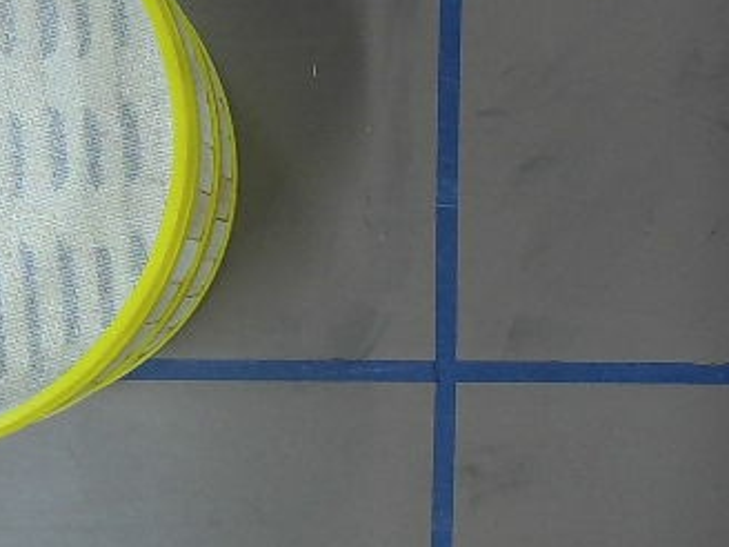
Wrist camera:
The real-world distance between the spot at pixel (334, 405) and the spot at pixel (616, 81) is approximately 20 centimetres.
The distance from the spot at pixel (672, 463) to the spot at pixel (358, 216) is 19 centimetres.
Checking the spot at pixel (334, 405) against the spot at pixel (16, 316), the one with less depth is the spot at pixel (16, 316).
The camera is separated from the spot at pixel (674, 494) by 48 centimetres.
